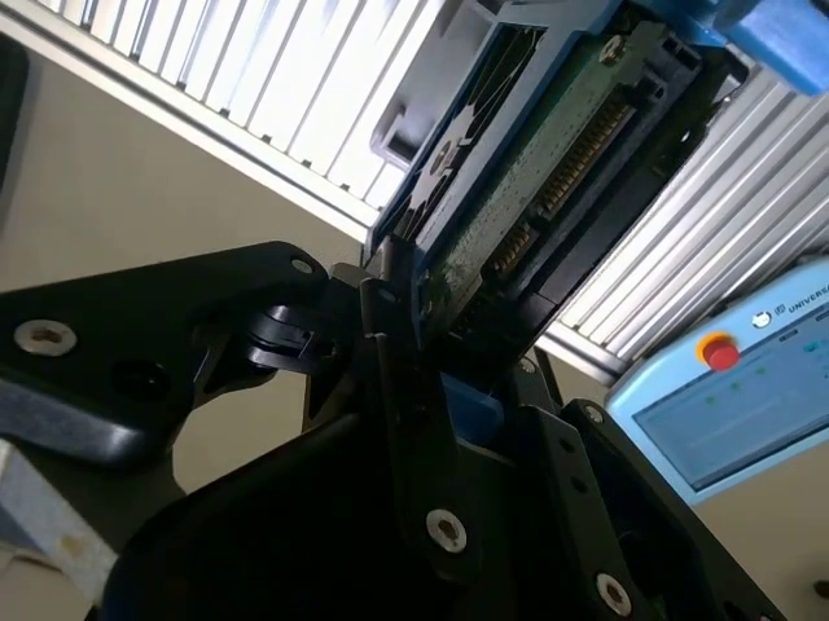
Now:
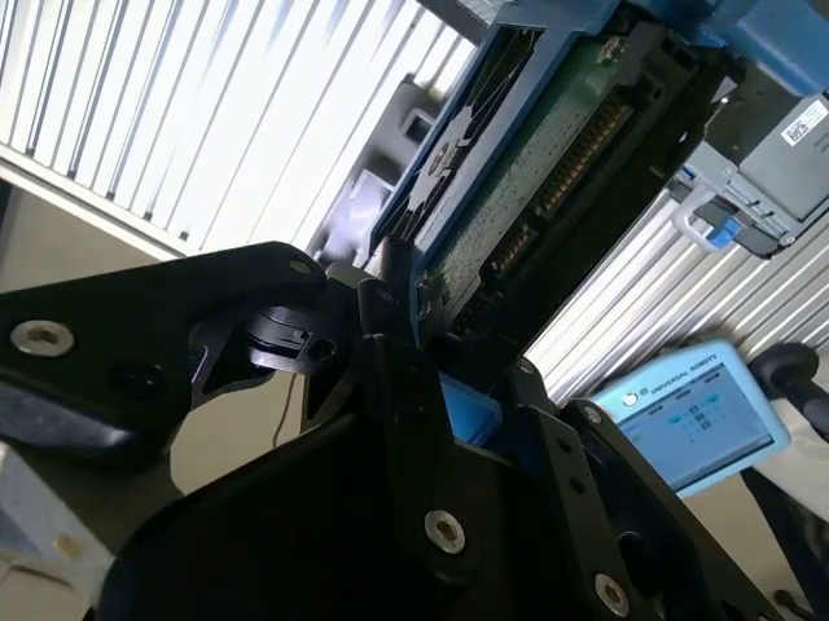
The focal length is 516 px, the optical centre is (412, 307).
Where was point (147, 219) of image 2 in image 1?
[179, 88]
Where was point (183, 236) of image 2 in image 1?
[223, 112]
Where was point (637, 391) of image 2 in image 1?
[771, 310]
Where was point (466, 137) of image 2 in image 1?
moved
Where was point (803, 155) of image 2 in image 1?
out of view
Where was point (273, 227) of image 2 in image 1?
[336, 97]
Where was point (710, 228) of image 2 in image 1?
out of view
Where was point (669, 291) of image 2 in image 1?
[817, 183]
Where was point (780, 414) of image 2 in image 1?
out of view
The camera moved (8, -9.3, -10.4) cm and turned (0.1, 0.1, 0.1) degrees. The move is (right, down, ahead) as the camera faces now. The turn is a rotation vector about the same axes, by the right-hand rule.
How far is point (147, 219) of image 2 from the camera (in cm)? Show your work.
Same point in image 1: (179, 88)
Lens distortion: small
With the camera's turn undone = (179, 88) rotated by (-0.1, -0.1, -0.1) degrees = (178, 89)
Shift in y = 89 - 219 = -130 px
Pixels from centre = 89 - 307 = -218 px
Depth = (focal length × move down - pixels from centre × move ahead) / shift = (516 × (-9.3) - (-218) × (-10.4)) / (-130) = (-4798.8 - 2267.2) / (-130) = -7066 / (-130) = 54.4 cm
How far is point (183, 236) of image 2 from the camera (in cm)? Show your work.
Same point in image 1: (223, 112)
Lens distortion: small
With the camera's turn undone = (223, 112) rotated by (-0.1, -0.1, -0.1) degrees = (222, 113)
Shift in y = 113 - 236 = -123 px
Pixels from centre = 113 - 307 = -194 px
Depth = (focal length × move down - pixels from centre × move ahead) / shift = (516 × (-9.3) - (-194) × (-10.4)) / (-123) = (-4798.8 - 2017.6) / (-123) = -6816.4 / (-123) = 55.4 cm
